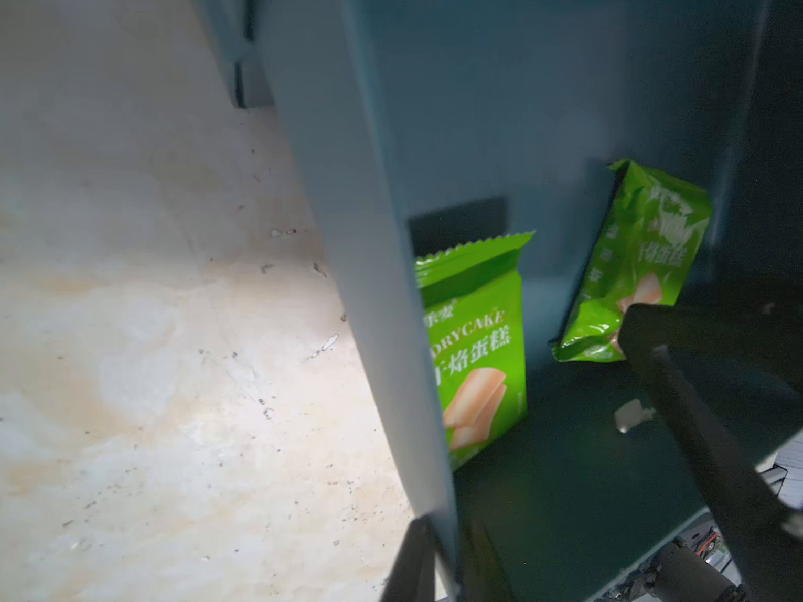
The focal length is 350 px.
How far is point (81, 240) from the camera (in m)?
0.122
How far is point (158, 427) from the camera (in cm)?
14.9
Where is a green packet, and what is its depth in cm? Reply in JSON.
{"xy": [660, 213], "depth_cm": 12.6}
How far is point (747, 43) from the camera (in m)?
0.132
